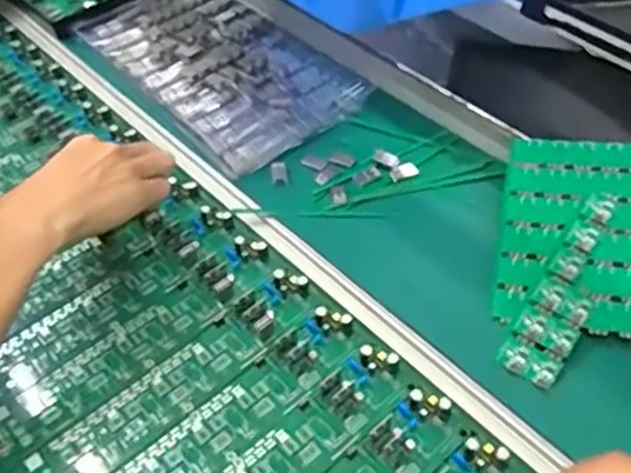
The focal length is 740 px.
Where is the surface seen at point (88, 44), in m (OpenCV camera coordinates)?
(-0.267, -0.227, 0.869)

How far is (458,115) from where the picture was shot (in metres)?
0.685

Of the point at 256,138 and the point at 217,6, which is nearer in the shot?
the point at 256,138

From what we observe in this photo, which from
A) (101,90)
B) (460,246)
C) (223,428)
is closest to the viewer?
(223,428)

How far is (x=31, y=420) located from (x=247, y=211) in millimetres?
243

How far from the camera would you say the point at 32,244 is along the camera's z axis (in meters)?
0.496

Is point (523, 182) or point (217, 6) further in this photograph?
point (217, 6)

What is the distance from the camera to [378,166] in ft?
2.264

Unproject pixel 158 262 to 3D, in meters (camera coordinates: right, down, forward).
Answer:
(-0.136, 0.023, 0.640)

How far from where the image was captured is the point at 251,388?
0.552 meters

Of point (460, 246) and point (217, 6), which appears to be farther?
point (217, 6)

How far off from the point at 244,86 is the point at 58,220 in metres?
0.316

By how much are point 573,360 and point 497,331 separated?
59mm

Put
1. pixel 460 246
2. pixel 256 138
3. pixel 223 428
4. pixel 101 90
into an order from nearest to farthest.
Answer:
1. pixel 223 428
2. pixel 460 246
3. pixel 256 138
4. pixel 101 90

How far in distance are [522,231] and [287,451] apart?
10.14 inches

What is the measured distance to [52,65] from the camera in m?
0.856

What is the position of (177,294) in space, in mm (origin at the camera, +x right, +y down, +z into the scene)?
(-115, 49, 618)

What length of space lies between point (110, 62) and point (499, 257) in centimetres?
52.6

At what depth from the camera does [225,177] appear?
687 mm

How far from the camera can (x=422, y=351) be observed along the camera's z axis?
21.84 inches

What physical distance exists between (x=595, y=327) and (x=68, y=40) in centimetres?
67.1

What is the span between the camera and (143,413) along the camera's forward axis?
0.542 metres

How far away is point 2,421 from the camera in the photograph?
0.544 meters
